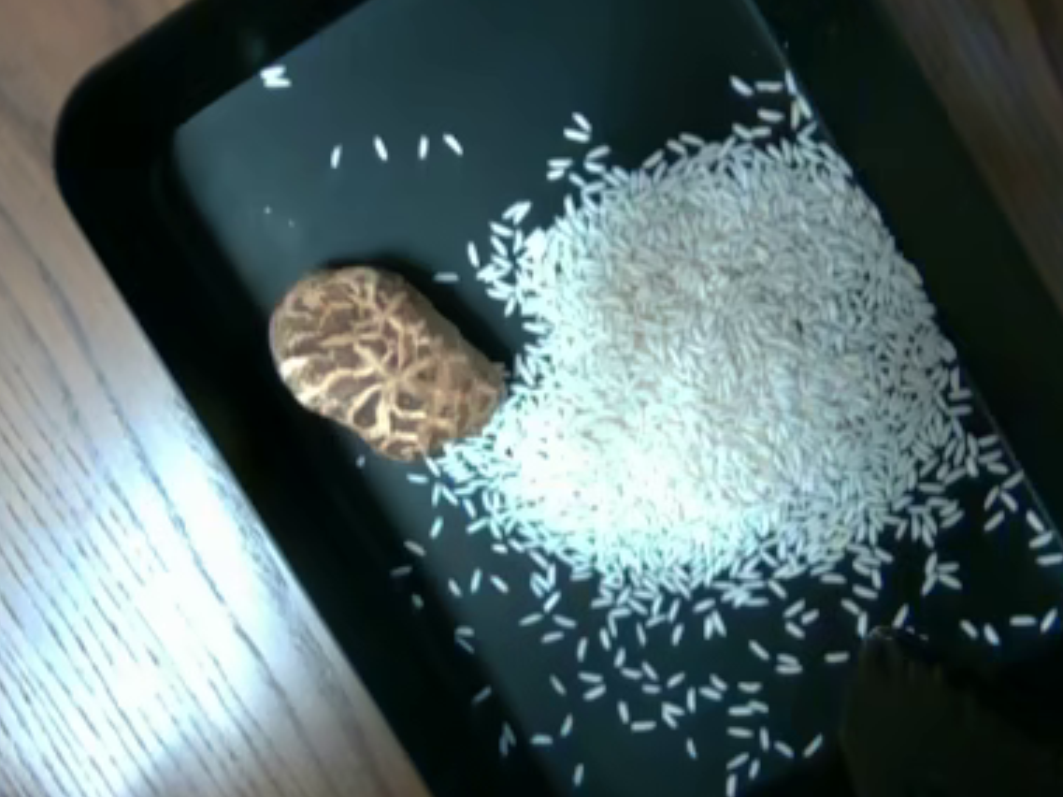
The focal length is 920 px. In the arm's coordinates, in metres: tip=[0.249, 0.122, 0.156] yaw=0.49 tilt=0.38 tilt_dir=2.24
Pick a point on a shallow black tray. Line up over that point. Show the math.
Shallow black tray: at (214, 206)
Where the gripper would land: (451, 441)
Gap right in the picture ~ -0.069 m
Gap up in the picture ~ 0.064 m
Picture right, in the arm's axes = (cos(yaw), sin(yaw)) = (cos(0.49), sin(0.49)) = (0.882, 0.471)
Picture up, in the arm's axes = (-sin(yaw), cos(yaw)) = (-0.471, 0.882)
Move = gap right * picture right + gap up * picture up = -0.069 * (0.882, 0.471) + 0.064 * (-0.471, 0.882) = (-0.091, 0.024) m
Goal = tip + move = (0.249, 0.122) + (-0.091, 0.024) = (0.158, 0.146) m
Distance to move = sqrt((-0.091)**2 + 0.024**2) = 0.094 m
Lined up to begin with (within 0.02 m)? 0.094 >= 0.02, so no
